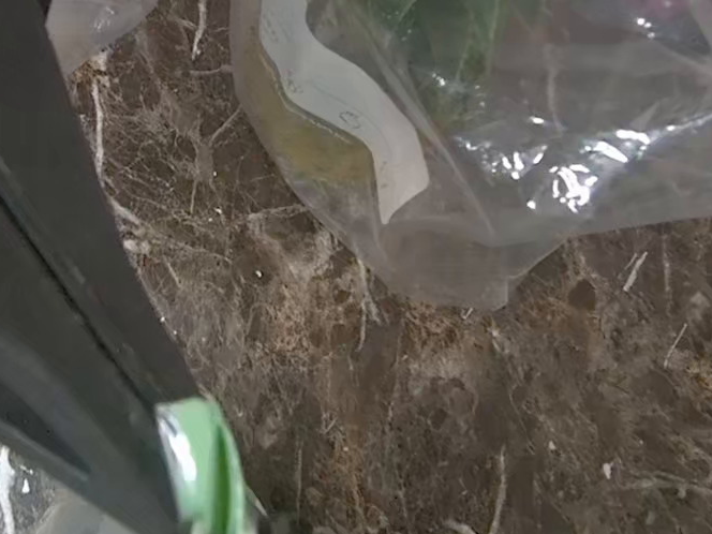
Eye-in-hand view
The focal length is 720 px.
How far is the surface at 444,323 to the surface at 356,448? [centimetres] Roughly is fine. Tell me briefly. It's about 8 cm.
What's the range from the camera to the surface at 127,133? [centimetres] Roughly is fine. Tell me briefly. Around 39 cm.
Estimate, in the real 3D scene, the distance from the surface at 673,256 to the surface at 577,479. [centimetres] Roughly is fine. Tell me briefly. It comes to 13 cm.
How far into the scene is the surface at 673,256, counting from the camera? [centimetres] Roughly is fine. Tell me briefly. That's 47 cm.
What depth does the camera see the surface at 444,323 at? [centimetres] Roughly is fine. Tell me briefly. 42 cm from the camera.
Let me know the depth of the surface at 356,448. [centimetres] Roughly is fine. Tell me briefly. 40 cm, roughly.
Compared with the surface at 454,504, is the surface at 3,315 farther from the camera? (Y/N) N
